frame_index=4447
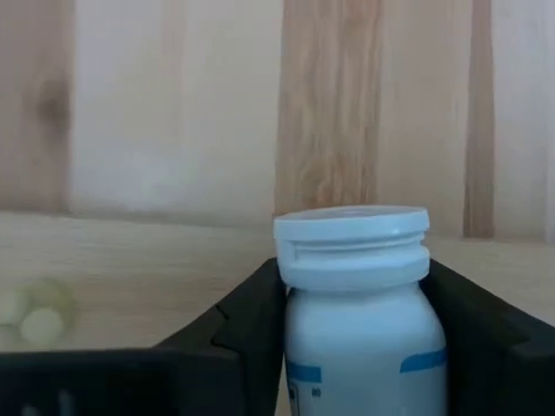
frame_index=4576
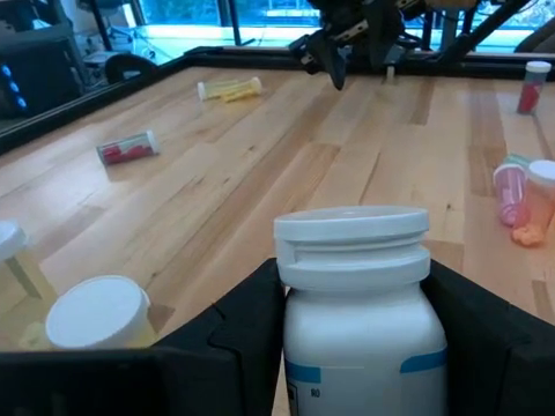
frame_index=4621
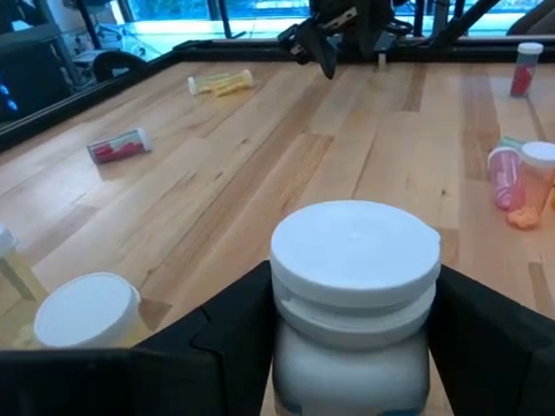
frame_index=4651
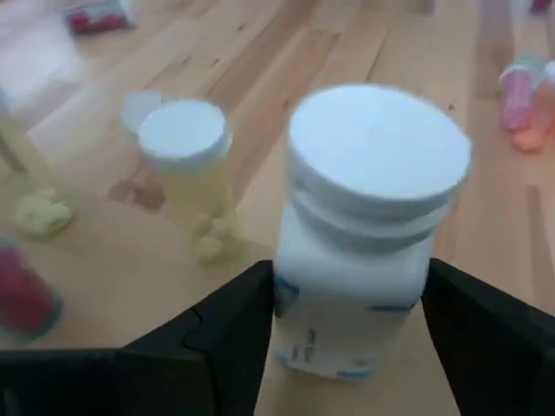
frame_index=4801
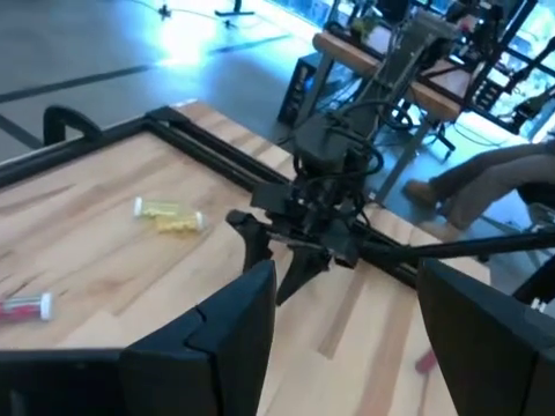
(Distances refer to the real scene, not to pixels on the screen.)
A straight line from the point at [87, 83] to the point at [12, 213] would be 2164 millimeters long.
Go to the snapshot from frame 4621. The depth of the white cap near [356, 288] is 72 millimeters.
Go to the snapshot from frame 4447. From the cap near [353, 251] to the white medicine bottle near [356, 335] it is 18 millimeters.
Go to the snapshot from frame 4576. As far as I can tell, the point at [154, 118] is 557 millimeters from the camera.
